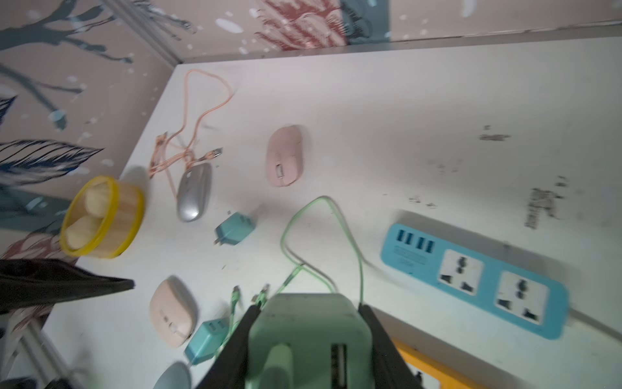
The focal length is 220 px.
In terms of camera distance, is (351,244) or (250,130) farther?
(250,130)

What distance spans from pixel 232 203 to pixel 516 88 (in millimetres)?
458

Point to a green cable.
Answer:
(321, 198)

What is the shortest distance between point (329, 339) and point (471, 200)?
27.8cm

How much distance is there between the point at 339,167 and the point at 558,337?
0.914 ft

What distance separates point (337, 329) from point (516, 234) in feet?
0.918

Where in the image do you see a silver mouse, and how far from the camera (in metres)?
(195, 192), 0.423 metres

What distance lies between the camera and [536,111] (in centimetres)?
27.1

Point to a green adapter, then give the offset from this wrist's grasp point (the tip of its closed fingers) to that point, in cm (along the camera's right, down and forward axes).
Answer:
(310, 333), offset (0.0, -0.8, -2.5)

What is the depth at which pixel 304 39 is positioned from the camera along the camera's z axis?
1.556 feet

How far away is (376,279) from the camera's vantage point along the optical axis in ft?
0.918

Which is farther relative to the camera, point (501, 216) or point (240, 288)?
point (240, 288)

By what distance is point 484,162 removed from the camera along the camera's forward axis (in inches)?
10.83

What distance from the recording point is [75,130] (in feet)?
1.748

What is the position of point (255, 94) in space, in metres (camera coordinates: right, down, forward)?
(-0.116, -0.199, 0.475)

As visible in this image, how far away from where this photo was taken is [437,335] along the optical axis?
0.241m

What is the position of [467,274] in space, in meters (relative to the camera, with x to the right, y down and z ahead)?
(0.162, 0.079, 0.223)

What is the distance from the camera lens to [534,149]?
260 millimetres

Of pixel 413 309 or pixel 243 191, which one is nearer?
pixel 413 309

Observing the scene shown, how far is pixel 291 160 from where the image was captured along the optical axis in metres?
0.352
